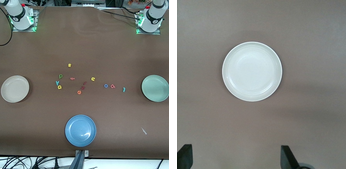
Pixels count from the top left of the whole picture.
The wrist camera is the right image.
Does the beige plate located at (252, 71) lie on the left-hand or right-hand side of the gripper?
Right, I think.
Along the gripper's pointing direction, how far is the fingertip plane from the beige plate located at (252, 71)? Roughly is fine.
37 cm from the fingertips.
What vertical correction in the tool frame aligns the tool tip with the beige plate located at (252, 71)? Roughly is fine.
You need 9 cm up.
